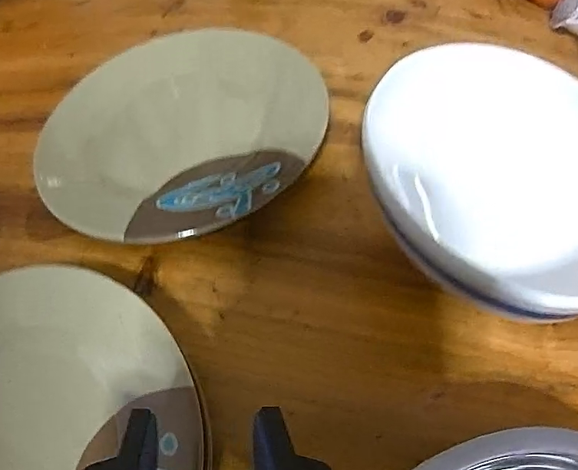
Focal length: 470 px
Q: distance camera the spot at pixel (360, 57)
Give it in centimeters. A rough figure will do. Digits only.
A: 27
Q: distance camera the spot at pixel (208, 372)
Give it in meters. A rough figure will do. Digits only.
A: 0.17
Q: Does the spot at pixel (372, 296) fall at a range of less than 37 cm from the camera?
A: yes
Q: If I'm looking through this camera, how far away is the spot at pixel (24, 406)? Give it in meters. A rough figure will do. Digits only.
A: 0.15
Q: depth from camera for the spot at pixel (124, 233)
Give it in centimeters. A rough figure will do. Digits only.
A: 18
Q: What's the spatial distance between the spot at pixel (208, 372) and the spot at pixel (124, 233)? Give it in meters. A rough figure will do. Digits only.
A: 0.07
